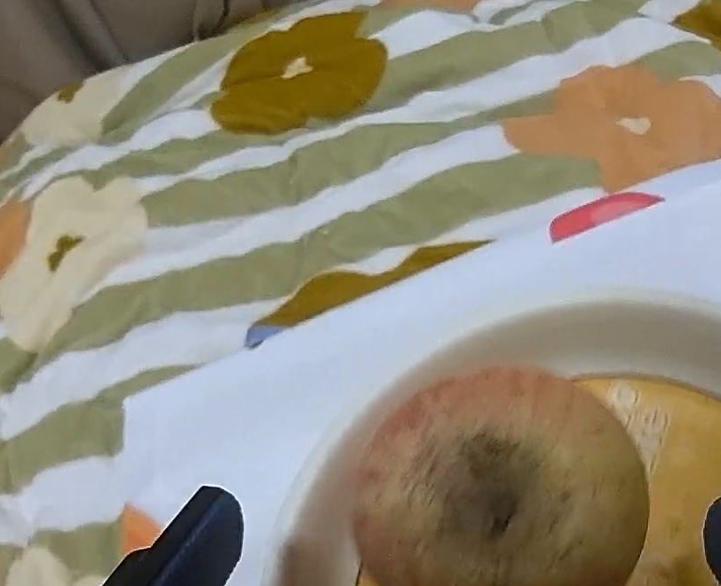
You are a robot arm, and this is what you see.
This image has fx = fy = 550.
Operator: Please report the distance between the lens and the point at (x=365, y=11). No need to be exact. Write numbers in words.
Robot: Seventy-three centimetres.
Operator: Please report the distance between the lens and the point at (x=563, y=162). No need to be exact. Write numbers in words.
Robot: Fifty-one centimetres.
Operator: Please report the distance between the lens and the point at (x=318, y=223). No need to be exact. Write numbers in words.
Robot: Fifty-seven centimetres.
Operator: Please report the distance between the lens and the point at (x=376, y=364). No need to be exact. Write numbers in words.
Robot: Twenty-two centimetres.
Operator: Please report the distance between the lens and the point at (x=267, y=129). No need to be exact. Write numbers in words.
Robot: Sixty-nine centimetres.
Operator: Please report the distance between the lens and the point at (x=289, y=255). No need to be exact. Write numbers in words.
Robot: Fifty-five centimetres.
